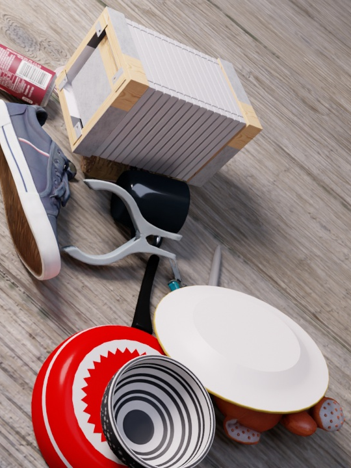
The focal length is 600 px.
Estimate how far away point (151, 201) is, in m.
0.837
